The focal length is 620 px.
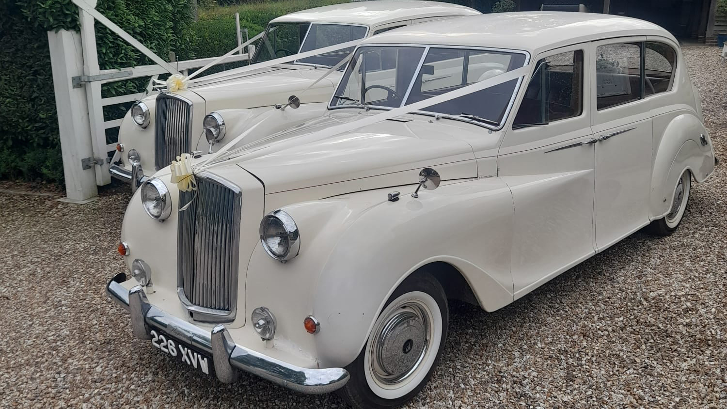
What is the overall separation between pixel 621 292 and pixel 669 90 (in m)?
1.74

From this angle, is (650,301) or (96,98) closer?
(650,301)

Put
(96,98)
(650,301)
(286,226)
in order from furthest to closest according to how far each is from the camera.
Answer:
(96,98), (650,301), (286,226)

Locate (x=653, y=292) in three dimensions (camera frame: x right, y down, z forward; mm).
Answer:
(2004, 608, 4262)

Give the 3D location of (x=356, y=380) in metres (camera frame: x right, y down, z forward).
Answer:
(-0.03, 0.80, 2.80)

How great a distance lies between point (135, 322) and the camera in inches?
122

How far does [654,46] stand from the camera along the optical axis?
4715 mm

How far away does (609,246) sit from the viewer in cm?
466

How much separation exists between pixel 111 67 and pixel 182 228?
4.35m

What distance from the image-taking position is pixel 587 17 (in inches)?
177

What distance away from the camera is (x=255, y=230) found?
289cm

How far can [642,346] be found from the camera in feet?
11.9

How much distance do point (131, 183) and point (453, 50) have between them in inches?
132

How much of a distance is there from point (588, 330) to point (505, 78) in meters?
1.63

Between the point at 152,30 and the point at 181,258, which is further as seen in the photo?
the point at 152,30

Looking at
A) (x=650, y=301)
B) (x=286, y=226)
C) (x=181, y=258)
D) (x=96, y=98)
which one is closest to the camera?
(x=286, y=226)

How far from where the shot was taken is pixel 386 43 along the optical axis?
4.35 metres

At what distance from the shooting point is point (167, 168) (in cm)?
365

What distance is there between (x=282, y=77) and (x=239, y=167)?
132 inches

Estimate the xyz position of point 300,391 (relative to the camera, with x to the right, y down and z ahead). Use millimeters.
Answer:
(-263, 777, 2566)

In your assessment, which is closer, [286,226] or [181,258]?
[286,226]

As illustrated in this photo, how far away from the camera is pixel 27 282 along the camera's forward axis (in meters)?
4.71

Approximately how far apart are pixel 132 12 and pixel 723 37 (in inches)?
617
